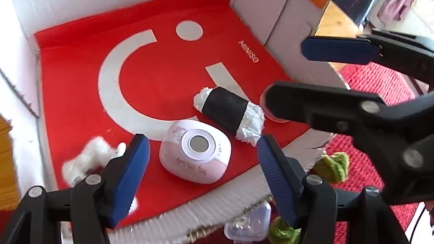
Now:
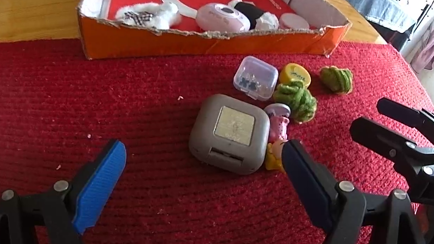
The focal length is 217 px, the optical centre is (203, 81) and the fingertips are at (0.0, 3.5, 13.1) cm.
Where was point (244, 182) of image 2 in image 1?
out of view
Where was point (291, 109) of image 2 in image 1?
out of view
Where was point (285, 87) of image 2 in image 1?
[279, 233]
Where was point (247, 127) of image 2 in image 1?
out of view
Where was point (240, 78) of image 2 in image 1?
[230, 226]
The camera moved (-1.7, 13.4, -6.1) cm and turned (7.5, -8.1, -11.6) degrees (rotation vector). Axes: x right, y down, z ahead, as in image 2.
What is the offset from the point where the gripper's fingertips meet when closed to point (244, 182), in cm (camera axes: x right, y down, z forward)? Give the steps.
Same point in image 1: out of view, so can't triangulate
Depth ≈ 13.1 cm
Right of the camera ≈ 2.7 cm
Down from the camera ≈ 6.7 cm
Offset = (right, down, depth) - fingertips = (2.7, 6.7, 13.1) - (0.0, 3.5, 13.1) = (2.7, 3.2, 0.0) cm
Between the fingers? no
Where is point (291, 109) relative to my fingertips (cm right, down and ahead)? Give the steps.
Same point in image 1: out of view, so can't triangulate
Depth ≈ 16.4 cm
Right of the camera ≈ 7.1 cm
Down from the camera ≈ 2.2 cm
Offset = (right, down, depth) - fingertips = (7.1, 2.2, 16.4) - (0.0, 3.5, 13.1) = (7.1, -1.3, 3.3) cm
Between the fingers? no
